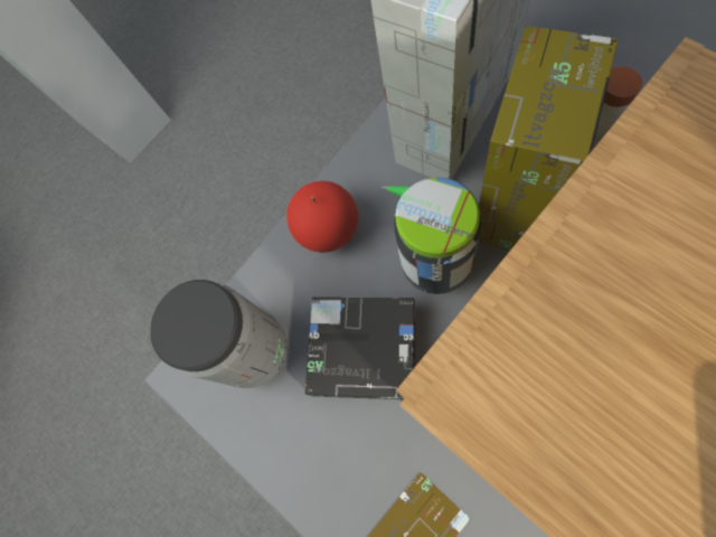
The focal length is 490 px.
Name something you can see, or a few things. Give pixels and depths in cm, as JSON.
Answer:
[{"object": "jar", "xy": [217, 336], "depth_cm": 36.0}, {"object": "box", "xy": [360, 347], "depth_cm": 44.0}]

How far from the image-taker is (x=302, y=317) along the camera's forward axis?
19.23 inches

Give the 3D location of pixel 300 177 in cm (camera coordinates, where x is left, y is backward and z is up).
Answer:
(17.2, -146.3, 27.2)

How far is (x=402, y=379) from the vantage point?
0.426 metres

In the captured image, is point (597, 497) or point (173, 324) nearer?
point (597, 497)

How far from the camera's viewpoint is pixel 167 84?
1657mm

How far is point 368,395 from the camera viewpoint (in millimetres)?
426

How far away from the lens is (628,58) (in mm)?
525

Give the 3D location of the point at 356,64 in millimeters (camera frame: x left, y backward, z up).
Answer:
(5, -1564, 652)

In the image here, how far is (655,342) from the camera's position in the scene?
7.59 inches

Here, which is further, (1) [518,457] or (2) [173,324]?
(2) [173,324]

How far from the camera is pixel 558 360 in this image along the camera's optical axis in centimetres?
19.6

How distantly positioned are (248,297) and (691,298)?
394 millimetres

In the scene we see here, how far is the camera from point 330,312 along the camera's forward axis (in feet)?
1.492

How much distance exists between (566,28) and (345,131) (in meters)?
0.992

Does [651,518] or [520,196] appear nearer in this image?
[651,518]

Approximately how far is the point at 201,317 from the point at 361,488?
208mm

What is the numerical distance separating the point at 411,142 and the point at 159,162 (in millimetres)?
1302
